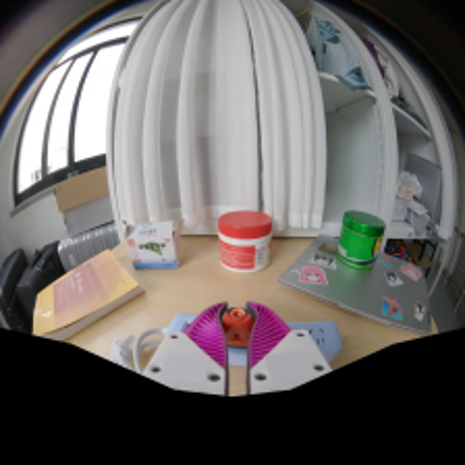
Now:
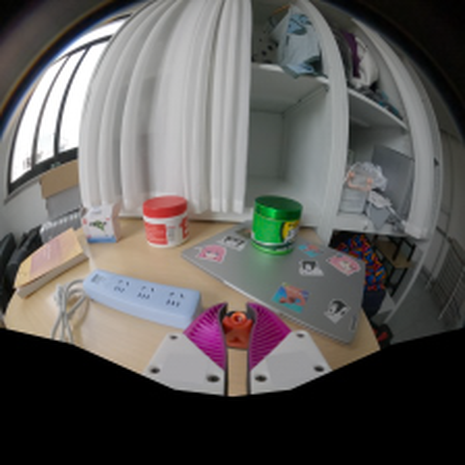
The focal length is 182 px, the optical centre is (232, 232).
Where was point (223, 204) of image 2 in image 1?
[304, 219]
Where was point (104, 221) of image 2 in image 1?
[162, 242]
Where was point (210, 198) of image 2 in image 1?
[289, 212]
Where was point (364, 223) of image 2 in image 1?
[409, 230]
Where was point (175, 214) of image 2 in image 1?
[263, 234]
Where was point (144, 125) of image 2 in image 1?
[202, 126]
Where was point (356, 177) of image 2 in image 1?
[401, 187]
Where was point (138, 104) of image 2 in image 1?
[193, 101]
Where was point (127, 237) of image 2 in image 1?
[190, 261]
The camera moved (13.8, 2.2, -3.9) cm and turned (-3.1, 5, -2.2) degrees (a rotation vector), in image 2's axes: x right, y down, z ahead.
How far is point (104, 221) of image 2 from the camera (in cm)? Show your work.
In image 1: (162, 242)
Lens distortion: too large to triangulate
Estimated depth ≈ 34.0 cm
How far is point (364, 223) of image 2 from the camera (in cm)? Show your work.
In image 1: (409, 230)
Lens distortion: too large to triangulate
Estimated depth ≈ 45.1 cm
